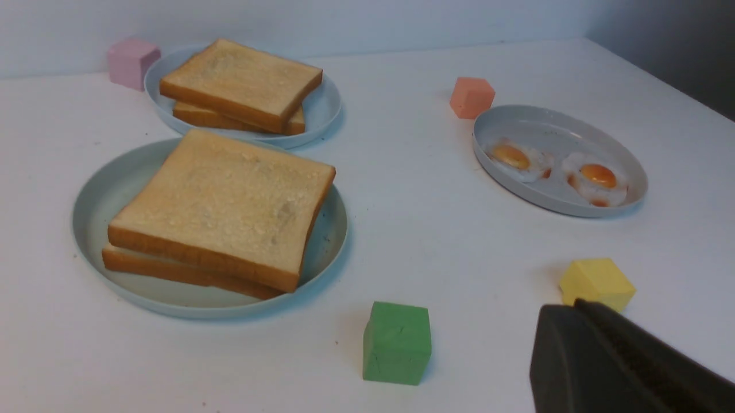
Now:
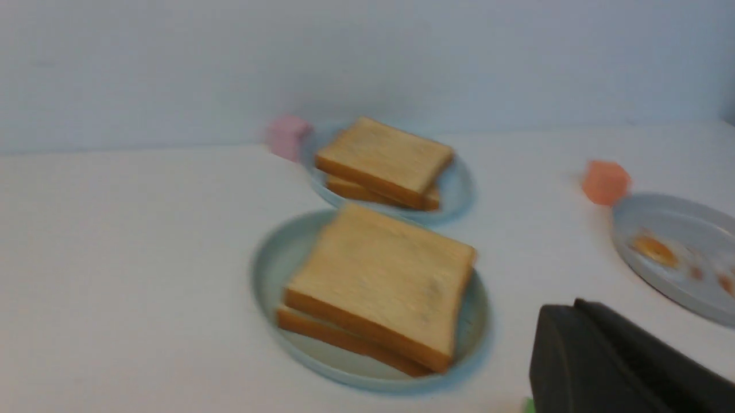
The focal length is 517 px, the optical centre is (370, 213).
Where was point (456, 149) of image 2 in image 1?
[326, 71]
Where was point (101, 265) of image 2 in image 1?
out of view
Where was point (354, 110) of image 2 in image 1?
[207, 31]
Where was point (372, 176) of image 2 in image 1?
[223, 100]
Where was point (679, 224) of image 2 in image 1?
[537, 133]
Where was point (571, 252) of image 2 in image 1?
[435, 166]
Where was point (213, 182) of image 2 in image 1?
[40, 118]
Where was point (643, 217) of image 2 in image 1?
[505, 128]
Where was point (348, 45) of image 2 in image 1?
out of view
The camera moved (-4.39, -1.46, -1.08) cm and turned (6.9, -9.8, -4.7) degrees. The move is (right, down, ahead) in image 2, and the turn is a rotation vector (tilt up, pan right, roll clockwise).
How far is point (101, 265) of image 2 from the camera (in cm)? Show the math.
Same point in image 1: out of view, so can't triangulate
Estimated depth ≈ 39.0 cm
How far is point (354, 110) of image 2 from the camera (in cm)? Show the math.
Same point in image 1: (207, 31)
Lens distortion: small
Corrected for the turn = (207, 31) rotated by (-6.9, 9.8, 4.7) degrees = (316, 95)
Parallax in x = 316 - 354 = -38 px
Pixels from centre = 316 - 370 = -54 px
Depth = (focal length * move right - pixels from centre * move ahead) / parallax = (517 * (-4.39) - (-54) * (-1.08)) / (-38) = (-2269.63 - 58.32) / (-38) = -2327.95 / (-38) = 61.3 cm
